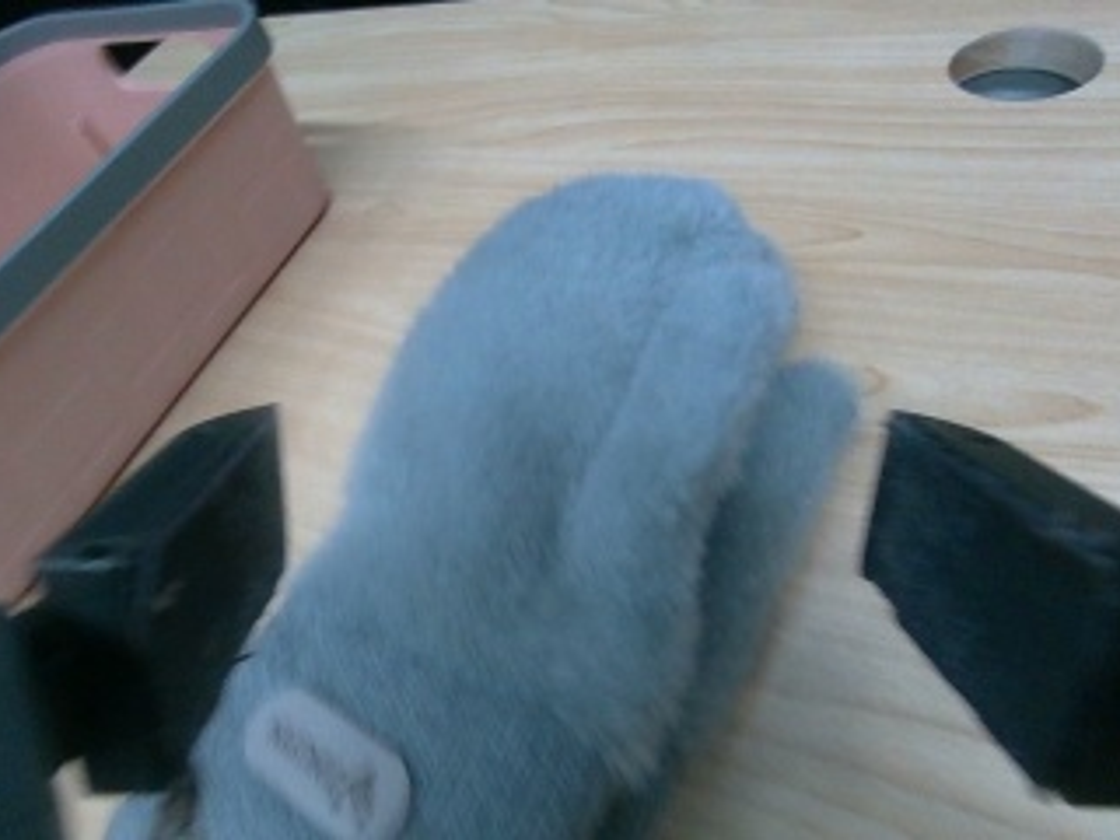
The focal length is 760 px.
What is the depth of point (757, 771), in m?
0.173
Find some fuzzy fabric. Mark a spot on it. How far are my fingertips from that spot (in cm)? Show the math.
Where the fingertips would meet: at (559, 463), depth ≈ 11.2 cm
Fuzzy fabric: at (519, 621), depth ≈ 14.6 cm
Ahead = object depth - fingertip depth = 14.6 - 11.2 = 3.4 cm
Right of the fingertips ≈ -0.5 cm
Down from the fingertips ≈ 3.2 cm
Distance = sqrt(ahead^2 + right^2 + down^2) = sqrt(3.4^2 + (-0.5)^2 + 3.2^2) = 4.7 cm
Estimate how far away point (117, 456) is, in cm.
28.6
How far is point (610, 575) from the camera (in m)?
0.149
